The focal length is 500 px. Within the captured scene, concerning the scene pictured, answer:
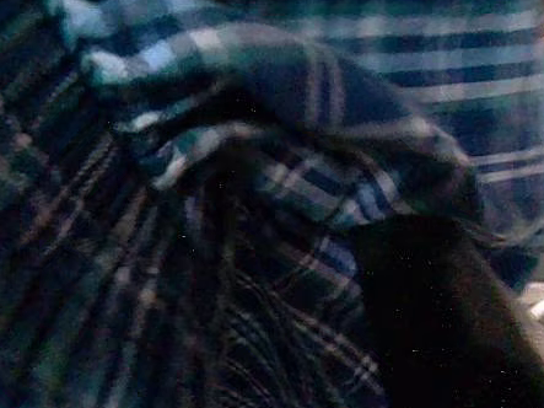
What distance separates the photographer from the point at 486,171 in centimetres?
9.9

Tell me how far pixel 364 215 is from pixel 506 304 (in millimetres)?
26

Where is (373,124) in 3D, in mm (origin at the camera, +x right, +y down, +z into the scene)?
(16, -12, 78)

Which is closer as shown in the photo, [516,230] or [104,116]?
[104,116]

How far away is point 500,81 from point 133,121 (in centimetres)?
6.5

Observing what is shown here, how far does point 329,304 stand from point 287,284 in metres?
0.011

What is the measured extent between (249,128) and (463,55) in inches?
1.56

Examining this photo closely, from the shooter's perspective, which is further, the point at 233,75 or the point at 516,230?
the point at 516,230

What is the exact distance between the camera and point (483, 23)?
0.277 feet

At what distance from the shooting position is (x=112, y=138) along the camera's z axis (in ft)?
0.229

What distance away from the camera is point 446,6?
8.1cm

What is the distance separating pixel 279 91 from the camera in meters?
0.069

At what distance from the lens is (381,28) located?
8.3 centimetres

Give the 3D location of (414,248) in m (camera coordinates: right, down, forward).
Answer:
(0.021, 0.007, 0.077)

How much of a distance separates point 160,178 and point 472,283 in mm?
47

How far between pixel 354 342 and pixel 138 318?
5.9 centimetres

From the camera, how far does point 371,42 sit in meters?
0.081

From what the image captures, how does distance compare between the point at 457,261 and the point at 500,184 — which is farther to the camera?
the point at 500,184

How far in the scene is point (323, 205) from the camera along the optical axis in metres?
0.087

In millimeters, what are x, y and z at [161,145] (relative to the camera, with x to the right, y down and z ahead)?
(-16, -9, 72)

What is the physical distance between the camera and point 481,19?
0.084 m
